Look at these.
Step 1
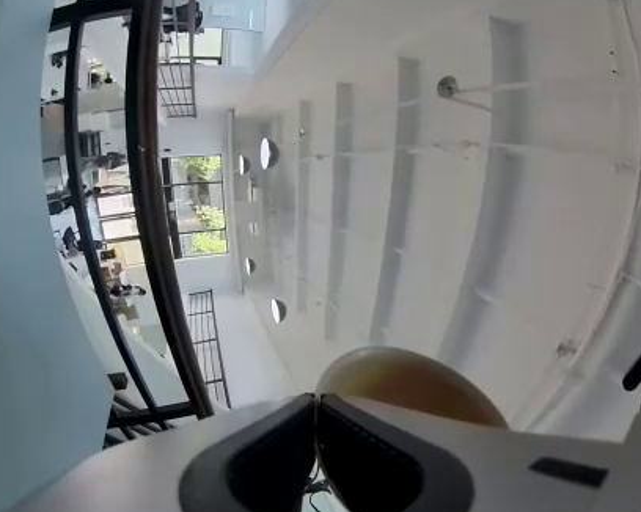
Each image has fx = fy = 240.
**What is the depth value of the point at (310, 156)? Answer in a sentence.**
The z-distance from the camera to the point at (310, 156) is 18.1 feet.

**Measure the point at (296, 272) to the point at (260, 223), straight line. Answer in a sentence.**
As the crow flies, the point at (296, 272) to the point at (260, 223) is 7.0 feet.

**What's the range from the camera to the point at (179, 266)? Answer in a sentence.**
Relative to the camera, the point at (179, 266) sits at a depth of 22.3 feet.

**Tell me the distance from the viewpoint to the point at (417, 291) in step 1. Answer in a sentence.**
The range from the camera to the point at (417, 291) in step 1 is 11.4 feet.

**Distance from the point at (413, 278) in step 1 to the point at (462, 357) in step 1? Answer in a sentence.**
The point at (413, 278) in step 1 lies at a distance from the point at (462, 357) in step 1 of about 4.4 feet.

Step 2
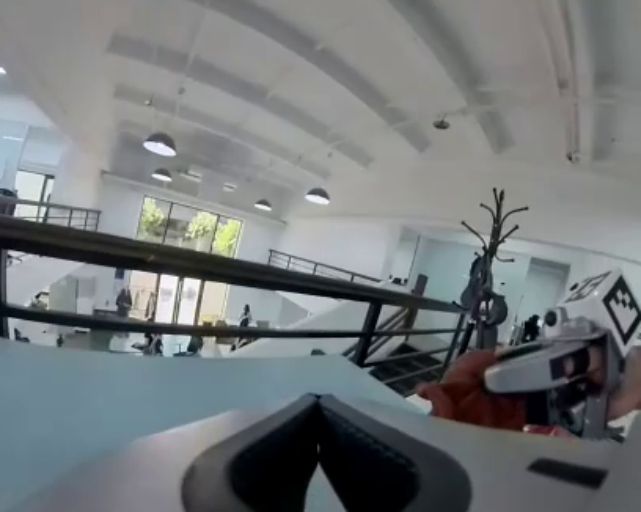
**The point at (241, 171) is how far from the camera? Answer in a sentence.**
In camera coordinates, the point at (241, 171) has a depth of 22.4 feet.

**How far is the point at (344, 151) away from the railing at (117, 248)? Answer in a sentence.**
The point at (344, 151) and the railing at (117, 248) are 17.8 feet apart.

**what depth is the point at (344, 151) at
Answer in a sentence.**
The depth of the point at (344, 151) is 17.2 feet.

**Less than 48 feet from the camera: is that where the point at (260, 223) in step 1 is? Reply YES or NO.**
YES

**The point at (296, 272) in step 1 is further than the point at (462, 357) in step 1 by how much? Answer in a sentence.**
The additional distance from the camera to the point at (296, 272) in step 1, beyond the point at (462, 357) in step 1, is 12.9 feet.

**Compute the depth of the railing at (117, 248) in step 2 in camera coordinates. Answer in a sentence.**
Looking through the camera, the railing at (117, 248) in step 2 is about 1.6 feet away.

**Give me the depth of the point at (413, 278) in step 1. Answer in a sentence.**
Relative to the camera, the point at (413, 278) in step 1 sits at a depth of 11.5 feet.

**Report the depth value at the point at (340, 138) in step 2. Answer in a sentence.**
The camera sees the point at (340, 138) in step 2 at a depth of 16.5 feet.

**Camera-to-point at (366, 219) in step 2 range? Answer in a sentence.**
The depth of the point at (366, 219) in step 2 is 18.2 feet.

